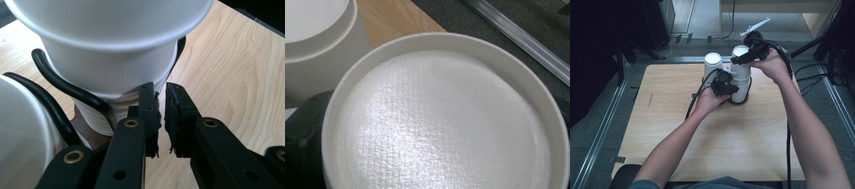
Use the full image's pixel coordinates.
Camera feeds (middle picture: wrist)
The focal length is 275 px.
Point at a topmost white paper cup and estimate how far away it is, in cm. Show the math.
Location: (445, 145)
Opposite edges: (323, 138), (568, 138)
Span in the image = 568 - 323 = 245 px
Actual span ≈ 6.3 cm
Depth = focal length × actual span / span in the image = 275 × 6.3 / 245 = 7.1 cm
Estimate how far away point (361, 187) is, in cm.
6.8
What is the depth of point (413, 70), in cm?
8.4
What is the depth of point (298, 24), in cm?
12.7
